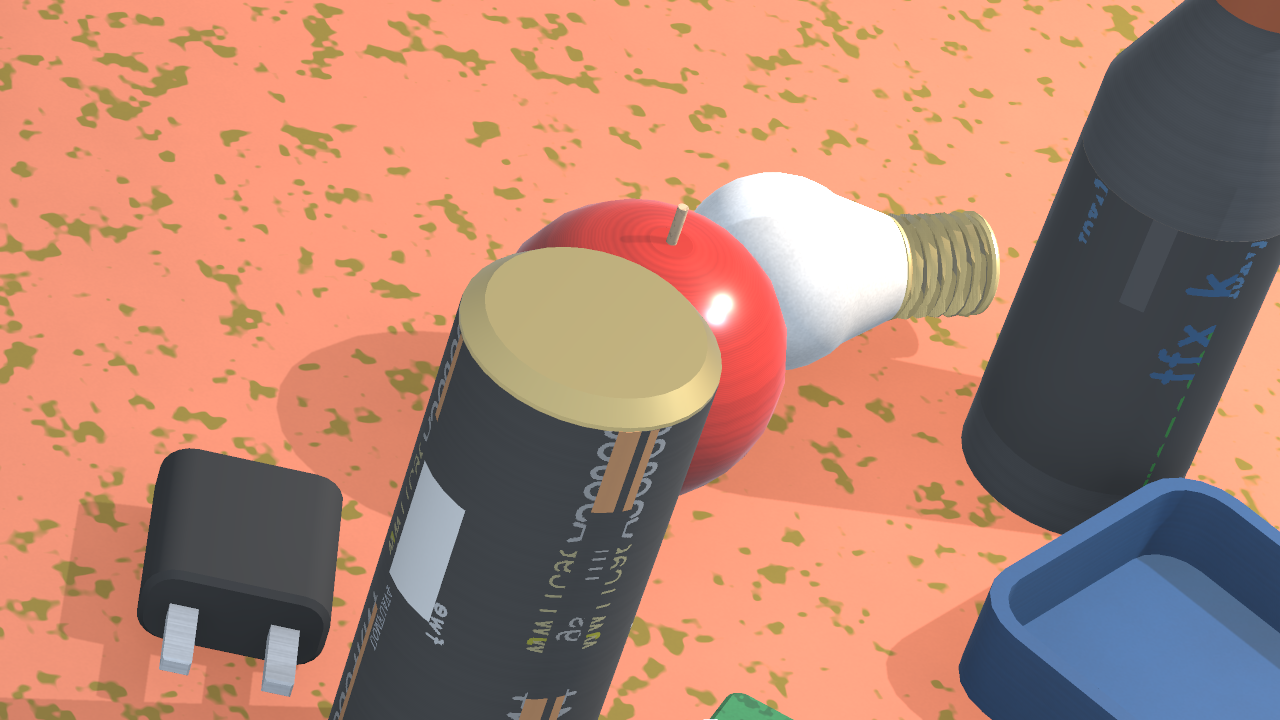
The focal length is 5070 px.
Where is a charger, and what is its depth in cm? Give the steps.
Position in the image: (240, 562)
Edge pixels: (145, 553), (333, 590)
Apparent size = √((333 − 145)² + (590 − 553)²) = 192 px
True size ≈ 4.1 cm
Distance from the camera = focal length × true size / apparent size = 5070 × 4.1 / 192 = 108.3 cm
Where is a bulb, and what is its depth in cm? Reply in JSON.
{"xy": [854, 259], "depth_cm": 118.8}
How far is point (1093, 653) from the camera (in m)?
1.16
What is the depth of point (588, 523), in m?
0.99
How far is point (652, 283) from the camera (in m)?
1.00
